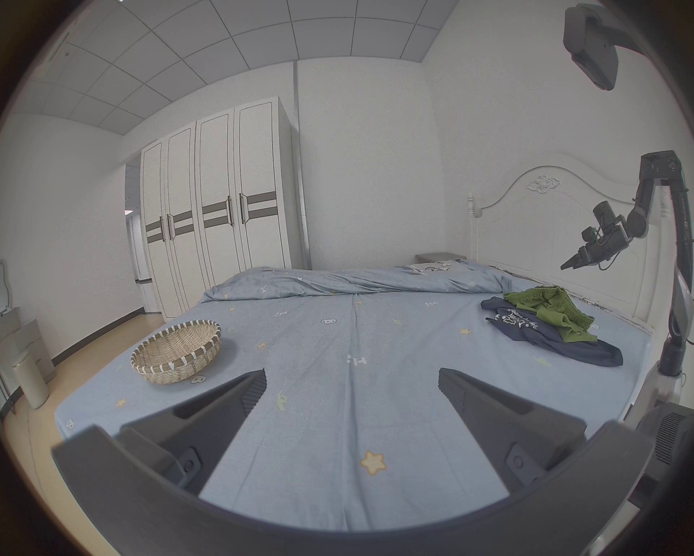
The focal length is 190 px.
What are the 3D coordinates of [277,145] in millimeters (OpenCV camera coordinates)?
(-543, -1032, 1210)

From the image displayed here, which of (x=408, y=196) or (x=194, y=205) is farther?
(x=408, y=196)

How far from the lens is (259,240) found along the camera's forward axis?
54.29 inches

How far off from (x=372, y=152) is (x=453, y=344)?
1954 mm

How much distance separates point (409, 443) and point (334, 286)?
765 millimetres

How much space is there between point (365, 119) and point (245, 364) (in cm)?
229.2

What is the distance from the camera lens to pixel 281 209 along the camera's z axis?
133.7cm

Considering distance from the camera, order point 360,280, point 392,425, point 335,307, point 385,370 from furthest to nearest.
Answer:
point 360,280 > point 335,307 > point 385,370 > point 392,425

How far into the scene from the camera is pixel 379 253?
195.9 centimetres

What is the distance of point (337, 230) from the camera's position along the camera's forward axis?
189.8 centimetres

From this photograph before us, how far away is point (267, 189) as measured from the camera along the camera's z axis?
1.291 metres

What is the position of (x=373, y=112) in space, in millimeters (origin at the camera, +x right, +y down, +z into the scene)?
(286, -1788, 1582)

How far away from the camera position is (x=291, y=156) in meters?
1.610

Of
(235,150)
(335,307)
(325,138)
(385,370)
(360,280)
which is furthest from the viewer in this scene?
(325,138)

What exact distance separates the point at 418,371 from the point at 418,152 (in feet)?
7.063

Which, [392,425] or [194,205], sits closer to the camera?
[392,425]

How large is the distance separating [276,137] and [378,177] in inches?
41.74

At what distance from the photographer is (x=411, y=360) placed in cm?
40.9

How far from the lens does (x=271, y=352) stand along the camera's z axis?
0.479 metres

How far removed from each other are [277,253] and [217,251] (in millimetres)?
539

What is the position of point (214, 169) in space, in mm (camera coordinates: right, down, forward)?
(-1097, -899, 1206)

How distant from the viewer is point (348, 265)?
197.9cm

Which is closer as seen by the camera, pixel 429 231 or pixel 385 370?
pixel 385 370
